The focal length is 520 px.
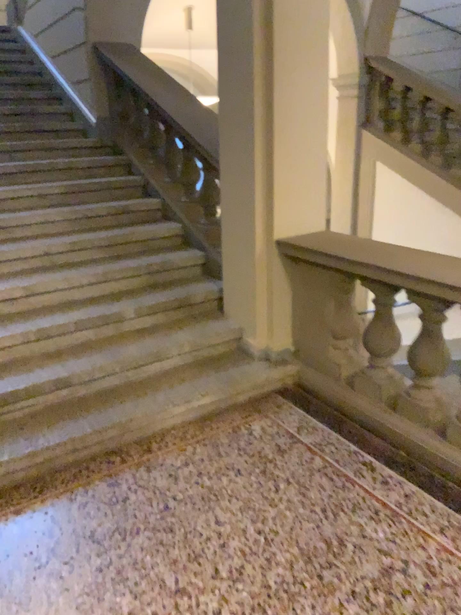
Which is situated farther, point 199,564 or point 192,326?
point 192,326

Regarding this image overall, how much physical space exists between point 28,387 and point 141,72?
9.18ft

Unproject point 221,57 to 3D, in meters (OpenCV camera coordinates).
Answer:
(-0.04, -1.26, 2.68)

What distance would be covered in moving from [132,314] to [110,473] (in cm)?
106

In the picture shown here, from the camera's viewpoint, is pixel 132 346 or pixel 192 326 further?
pixel 192 326

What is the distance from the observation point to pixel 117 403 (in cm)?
261

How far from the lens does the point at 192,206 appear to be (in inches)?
152

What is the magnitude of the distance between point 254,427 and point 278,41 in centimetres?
191

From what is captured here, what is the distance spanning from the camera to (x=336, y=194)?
115 inches

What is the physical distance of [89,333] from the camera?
9.63 feet

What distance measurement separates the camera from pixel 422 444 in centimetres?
227

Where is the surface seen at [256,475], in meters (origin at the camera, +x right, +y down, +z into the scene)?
(0.12, 0.77, 2.28)

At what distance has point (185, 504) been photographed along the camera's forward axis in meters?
2.12

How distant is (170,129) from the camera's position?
3.99m

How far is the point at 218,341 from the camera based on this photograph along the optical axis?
3029mm

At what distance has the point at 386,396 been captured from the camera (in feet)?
8.13

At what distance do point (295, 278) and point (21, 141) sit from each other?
3075 mm

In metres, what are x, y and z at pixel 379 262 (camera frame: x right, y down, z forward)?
(0.66, -0.17, 2.29)

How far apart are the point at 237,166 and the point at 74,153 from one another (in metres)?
2.29

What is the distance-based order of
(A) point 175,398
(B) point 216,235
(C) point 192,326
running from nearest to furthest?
(A) point 175,398 → (C) point 192,326 → (B) point 216,235

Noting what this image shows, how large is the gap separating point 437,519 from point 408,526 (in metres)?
0.13

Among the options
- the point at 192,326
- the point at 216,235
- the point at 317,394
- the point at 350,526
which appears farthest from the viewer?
the point at 216,235
